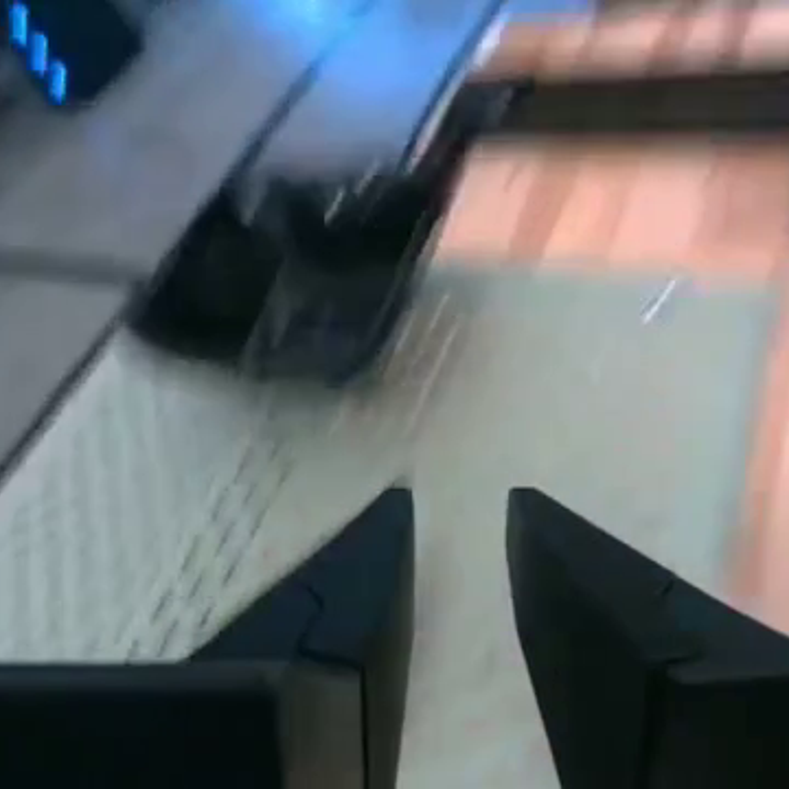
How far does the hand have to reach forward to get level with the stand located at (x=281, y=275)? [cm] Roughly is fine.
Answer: 13 centimetres from the fingertips.
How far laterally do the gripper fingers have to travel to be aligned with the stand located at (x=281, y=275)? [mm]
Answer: It's 49 millimetres to the left.
